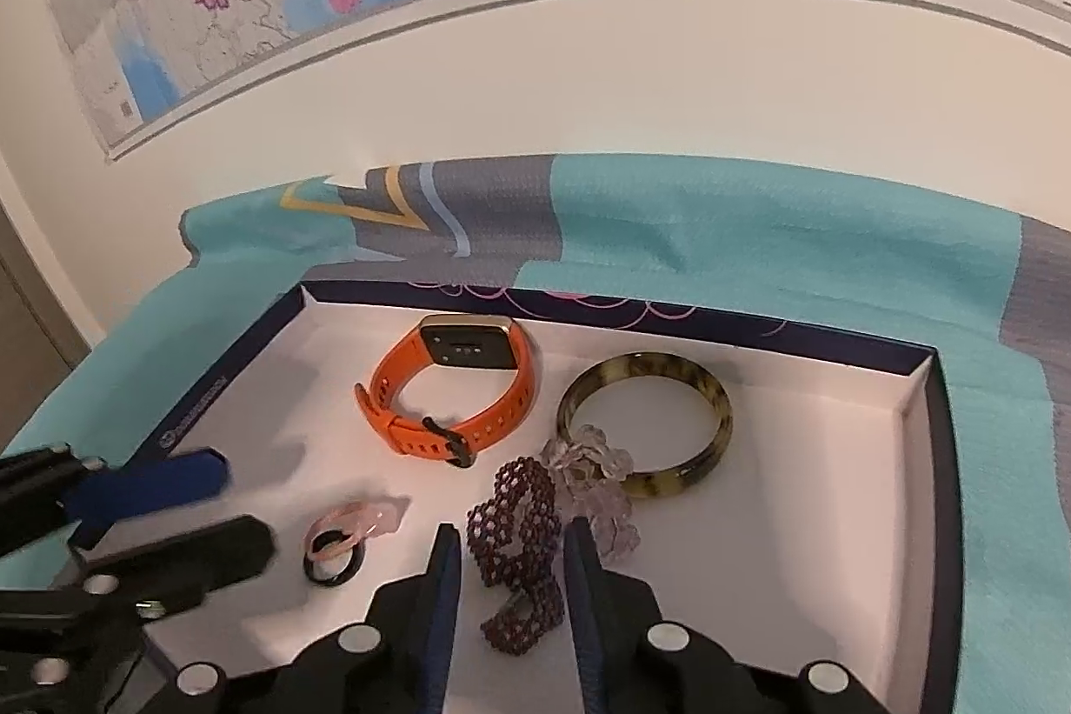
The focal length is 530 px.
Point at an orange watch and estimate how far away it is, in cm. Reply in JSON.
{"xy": [455, 337], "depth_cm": 21.7}
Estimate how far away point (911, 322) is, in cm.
19.2
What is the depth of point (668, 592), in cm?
14.1
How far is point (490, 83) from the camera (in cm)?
26.5
